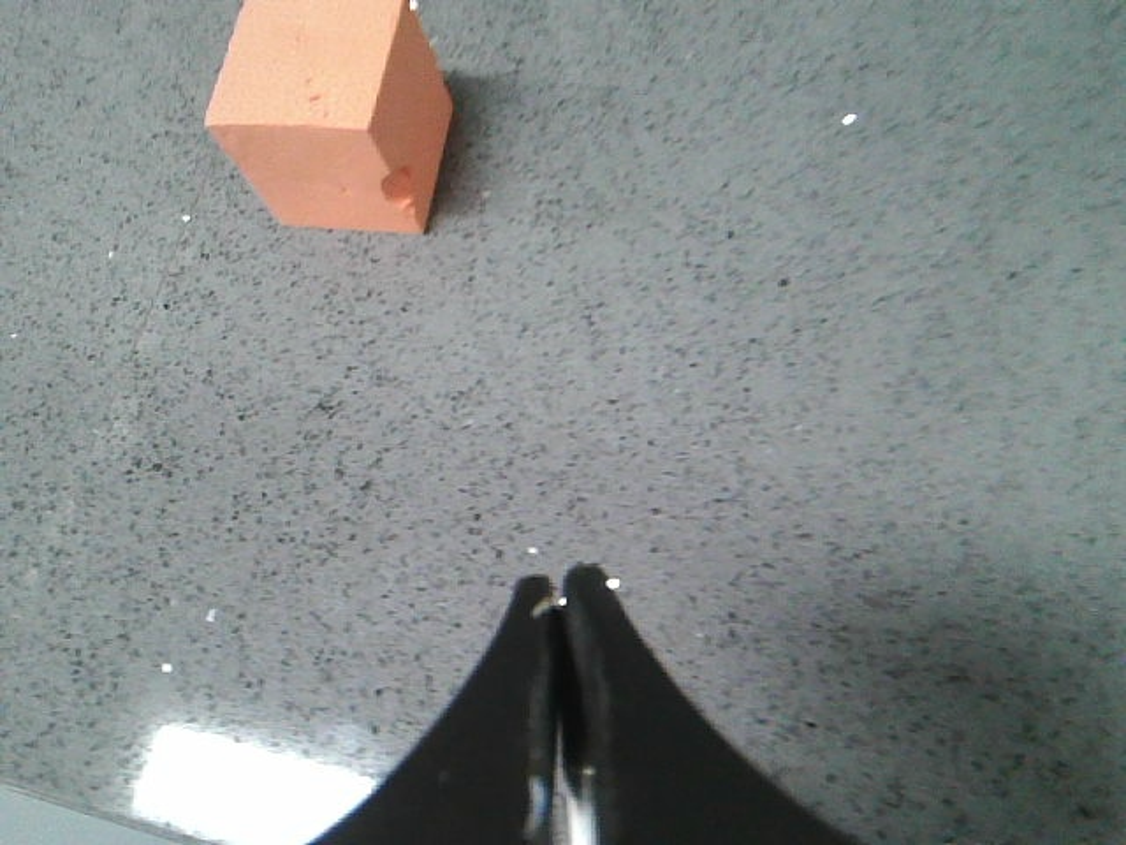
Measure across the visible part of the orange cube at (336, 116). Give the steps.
Physical span: about 9.1 cm
Endpoints: (206, 116), (449, 116)
Span in pixels = 449 - 206 = 243 px
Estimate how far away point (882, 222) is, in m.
0.308
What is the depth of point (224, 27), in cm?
39.0
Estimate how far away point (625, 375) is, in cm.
30.2
